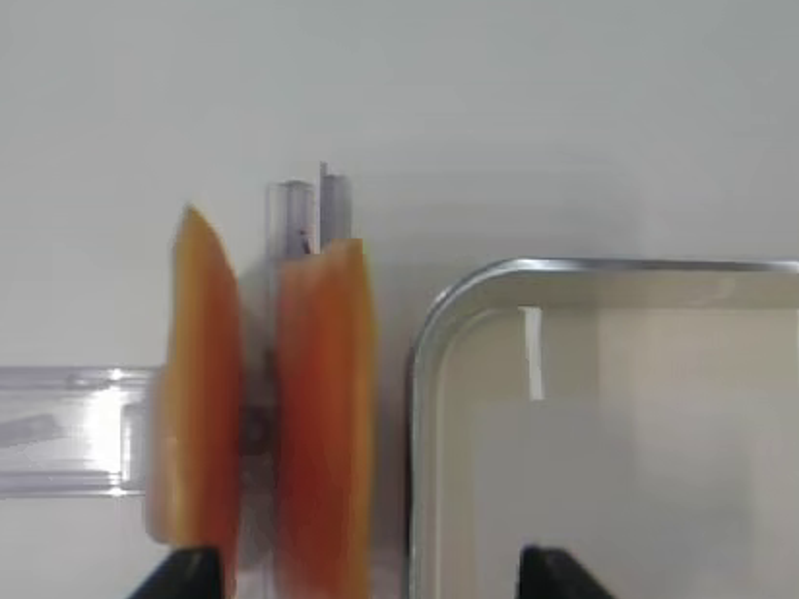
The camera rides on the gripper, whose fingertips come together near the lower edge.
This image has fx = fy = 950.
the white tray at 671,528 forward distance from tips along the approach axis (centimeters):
12.5
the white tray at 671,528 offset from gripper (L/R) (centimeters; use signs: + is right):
+8.5
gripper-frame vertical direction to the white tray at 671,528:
down
